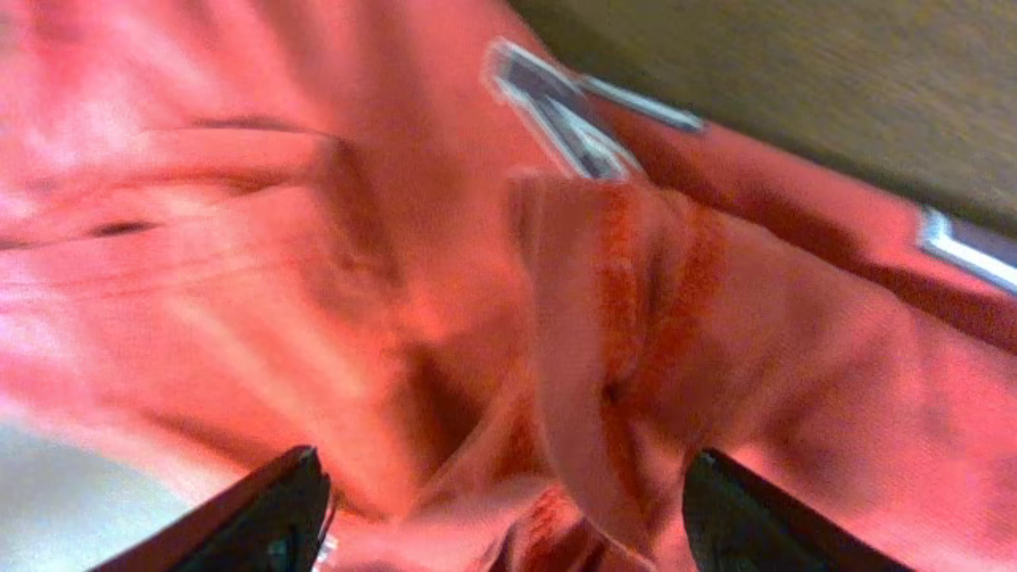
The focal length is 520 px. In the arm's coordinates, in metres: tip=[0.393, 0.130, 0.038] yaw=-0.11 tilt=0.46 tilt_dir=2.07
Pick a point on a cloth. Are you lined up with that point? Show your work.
Cloth: pixel (351, 255)
Going straight down, the gripper lands at: (531, 433)
Offset right in the image ~ -0.049 m
Offset up in the image ~ 0.041 m
Image right, in the arm's axes = (cos(yaw), sin(yaw)) = (cos(-0.11), sin(-0.11)) = (0.994, -0.110)
Image up, in the arm's axes = (-sin(yaw), cos(yaw)) = (0.110, 0.994)
Move = offset right * image right + offset up * image up = -0.049 * (0.994, -0.110) + 0.041 * (0.110, 0.994) = (-0.044, 0.046) m
Target = tip + move = (0.393, 0.130) + (-0.044, 0.046) = (0.349, 0.176) m
Length of the move = sqrt((-0.044)**2 + 0.046**2) = 0.064 m
Lined up (within 0.02 m)? 0.064 >= 0.02, so no
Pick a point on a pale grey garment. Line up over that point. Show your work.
Pale grey garment: pixel (83, 507)
Going straight down, the gripper lands at: (531, 433)
Offset right in the image ~ -0.193 m
Offset up in the image ~ -0.061 m
Image right, in the arm's axes = (cos(yaw), sin(yaw)) = (cos(-0.11), sin(-0.11)) = (0.994, -0.110)
Image up, in the arm's axes = (-sin(yaw), cos(yaw)) = (0.110, 0.994)
Move = offset right * image right + offset up * image up = -0.193 * (0.994, -0.110) + (-0.061) * (0.110, 0.994) = (-0.199, -0.039) m
Target = tip + move = (0.393, 0.130) + (-0.199, -0.039) = (0.194, 0.091) m
Length of the move = sqrt((-0.199)**2 + (-0.039)**2) = 0.203 m
Lined up already (within 0.02 m)? 0.203 >= 0.02, so no
